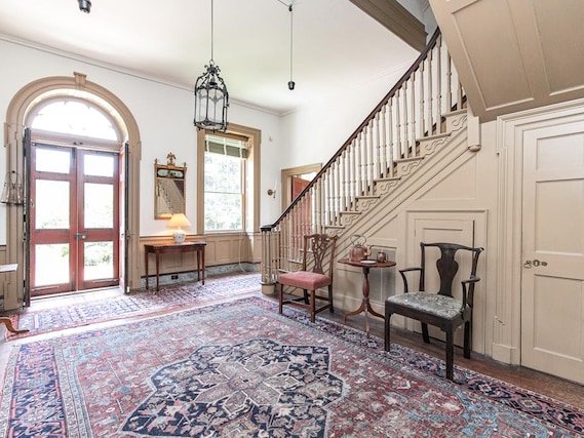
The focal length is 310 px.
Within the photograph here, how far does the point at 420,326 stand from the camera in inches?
132

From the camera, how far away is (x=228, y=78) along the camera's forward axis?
5584mm

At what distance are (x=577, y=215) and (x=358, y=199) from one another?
2.05m

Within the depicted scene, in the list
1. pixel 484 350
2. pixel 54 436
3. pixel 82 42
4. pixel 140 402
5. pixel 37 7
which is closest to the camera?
pixel 54 436

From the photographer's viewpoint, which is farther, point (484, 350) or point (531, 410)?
point (484, 350)

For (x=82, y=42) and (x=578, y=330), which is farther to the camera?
(x=82, y=42)

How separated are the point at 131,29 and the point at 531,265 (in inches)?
211

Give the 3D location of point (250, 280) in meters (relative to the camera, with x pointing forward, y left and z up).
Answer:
(6.10, 0.82, -1.24)

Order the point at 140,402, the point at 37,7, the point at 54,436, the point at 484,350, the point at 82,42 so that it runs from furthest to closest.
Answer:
the point at 82,42 > the point at 37,7 > the point at 484,350 > the point at 140,402 > the point at 54,436

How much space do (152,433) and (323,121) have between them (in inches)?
240

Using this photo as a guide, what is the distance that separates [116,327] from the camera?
3539 mm

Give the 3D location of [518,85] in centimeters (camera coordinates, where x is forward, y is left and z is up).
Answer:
(254, -186, 110)

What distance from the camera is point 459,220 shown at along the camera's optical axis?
3038mm

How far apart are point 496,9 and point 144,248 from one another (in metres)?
5.64

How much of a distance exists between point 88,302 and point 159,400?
3.24 meters

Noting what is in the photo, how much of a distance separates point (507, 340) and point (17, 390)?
3.99 m

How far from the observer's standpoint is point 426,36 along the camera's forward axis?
4709 millimetres

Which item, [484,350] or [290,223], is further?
[290,223]

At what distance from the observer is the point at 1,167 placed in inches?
164

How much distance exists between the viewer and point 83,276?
5.16m

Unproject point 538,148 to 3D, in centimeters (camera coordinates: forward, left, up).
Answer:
(261, -208, 60)

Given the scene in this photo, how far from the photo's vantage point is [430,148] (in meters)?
3.22

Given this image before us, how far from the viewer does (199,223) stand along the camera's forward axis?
6.20 meters
